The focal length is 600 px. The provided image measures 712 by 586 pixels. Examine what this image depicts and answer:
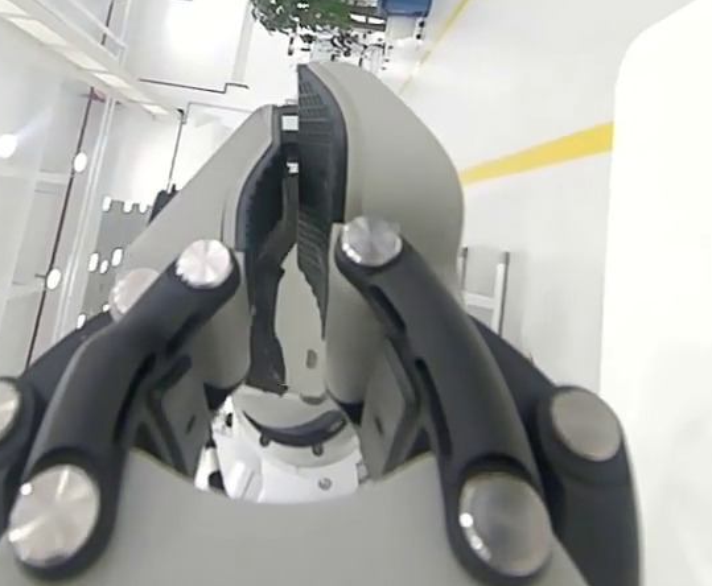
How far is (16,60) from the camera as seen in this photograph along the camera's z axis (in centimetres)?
588.3

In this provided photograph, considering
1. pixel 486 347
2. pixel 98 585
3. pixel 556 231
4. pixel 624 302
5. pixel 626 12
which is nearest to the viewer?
pixel 98 585

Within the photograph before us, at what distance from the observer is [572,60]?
2375 millimetres

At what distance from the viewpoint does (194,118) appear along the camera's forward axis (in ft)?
26.008

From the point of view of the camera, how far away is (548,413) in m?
0.084

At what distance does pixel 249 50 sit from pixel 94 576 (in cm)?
816.1

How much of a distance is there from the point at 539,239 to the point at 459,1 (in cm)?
263.6

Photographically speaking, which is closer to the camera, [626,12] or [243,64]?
[626,12]

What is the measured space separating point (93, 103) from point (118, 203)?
144.7cm

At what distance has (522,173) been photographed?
288.2 cm

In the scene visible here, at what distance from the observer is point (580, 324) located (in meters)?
2.226

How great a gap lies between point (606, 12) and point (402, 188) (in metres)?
2.423

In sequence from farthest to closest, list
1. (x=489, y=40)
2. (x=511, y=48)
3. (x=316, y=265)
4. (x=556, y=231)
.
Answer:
(x=489, y=40), (x=511, y=48), (x=556, y=231), (x=316, y=265)

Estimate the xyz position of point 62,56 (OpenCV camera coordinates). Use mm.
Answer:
(-3612, -2837, 6396)

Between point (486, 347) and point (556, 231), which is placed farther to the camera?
point (556, 231)

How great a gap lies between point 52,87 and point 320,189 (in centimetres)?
785.6

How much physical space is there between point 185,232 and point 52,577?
48mm

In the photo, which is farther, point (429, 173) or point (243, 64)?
point (243, 64)

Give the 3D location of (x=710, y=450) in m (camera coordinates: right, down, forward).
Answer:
(0.225, 0.087, 0.464)

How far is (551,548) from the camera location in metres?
0.070

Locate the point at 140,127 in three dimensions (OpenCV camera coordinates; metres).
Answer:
(-3.085, -2.340, 7.900)

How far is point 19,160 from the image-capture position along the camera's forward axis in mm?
6315

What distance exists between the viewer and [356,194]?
10.2cm
